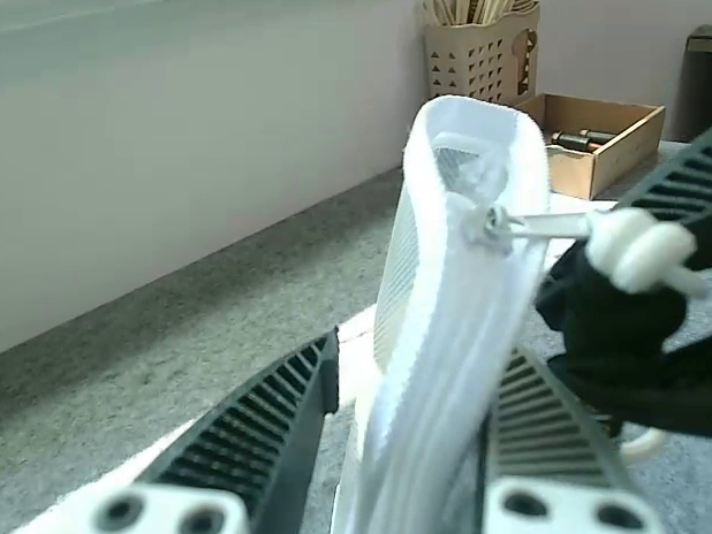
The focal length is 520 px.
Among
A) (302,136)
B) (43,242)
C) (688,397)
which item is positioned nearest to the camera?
(688,397)

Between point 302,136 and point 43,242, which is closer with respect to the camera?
point 43,242

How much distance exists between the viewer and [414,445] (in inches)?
3.73

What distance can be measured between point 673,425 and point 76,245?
1.561 ft

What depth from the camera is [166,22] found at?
443mm

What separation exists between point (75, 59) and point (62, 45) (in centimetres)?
1.3

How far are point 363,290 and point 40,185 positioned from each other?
0.927 ft

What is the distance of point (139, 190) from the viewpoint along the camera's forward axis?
1.563 ft

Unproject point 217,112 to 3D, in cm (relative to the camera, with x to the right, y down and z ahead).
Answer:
(-13.4, -15.0, 50.2)

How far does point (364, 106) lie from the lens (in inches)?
24.69

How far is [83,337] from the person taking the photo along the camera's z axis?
474mm

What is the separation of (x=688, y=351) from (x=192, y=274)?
1.668ft

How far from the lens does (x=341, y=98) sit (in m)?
0.599

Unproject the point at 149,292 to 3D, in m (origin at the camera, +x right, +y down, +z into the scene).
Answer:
(-0.209, 0.026, 0.527)

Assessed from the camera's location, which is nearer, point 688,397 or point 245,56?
point 688,397

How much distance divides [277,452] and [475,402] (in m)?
0.037

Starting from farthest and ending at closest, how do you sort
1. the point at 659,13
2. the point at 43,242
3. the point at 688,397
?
the point at 659,13
the point at 43,242
the point at 688,397

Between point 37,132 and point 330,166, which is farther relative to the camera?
point 330,166

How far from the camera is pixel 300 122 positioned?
1.873 feet

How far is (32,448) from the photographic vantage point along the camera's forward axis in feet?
1.189

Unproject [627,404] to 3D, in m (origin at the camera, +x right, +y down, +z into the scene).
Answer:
(0.050, 0.025, 0.097)

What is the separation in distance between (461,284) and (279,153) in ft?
1.639

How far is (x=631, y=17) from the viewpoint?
94.2 centimetres
